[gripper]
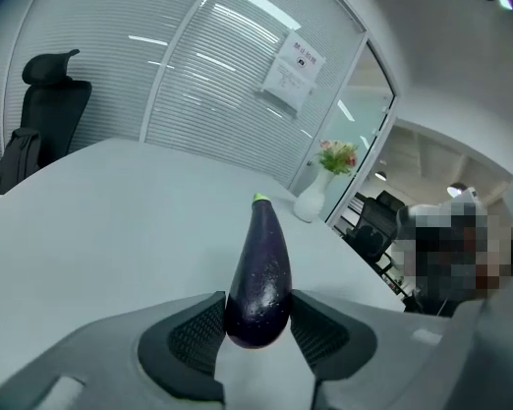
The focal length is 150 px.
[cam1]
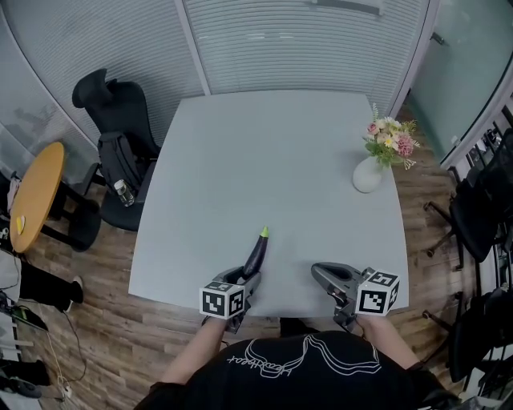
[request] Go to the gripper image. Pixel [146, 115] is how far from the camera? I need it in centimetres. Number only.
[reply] 62.9
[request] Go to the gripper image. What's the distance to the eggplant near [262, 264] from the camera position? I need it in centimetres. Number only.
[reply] 9.7
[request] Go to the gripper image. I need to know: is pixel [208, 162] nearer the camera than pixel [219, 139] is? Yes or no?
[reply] Yes.
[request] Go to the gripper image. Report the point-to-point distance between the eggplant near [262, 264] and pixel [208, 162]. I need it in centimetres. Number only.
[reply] 75.2
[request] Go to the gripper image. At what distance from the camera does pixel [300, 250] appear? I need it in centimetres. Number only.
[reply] 35.6
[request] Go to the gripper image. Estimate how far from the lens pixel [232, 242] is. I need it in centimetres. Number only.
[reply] 28.6
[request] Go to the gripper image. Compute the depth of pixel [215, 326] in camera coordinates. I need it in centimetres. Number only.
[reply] 7.1
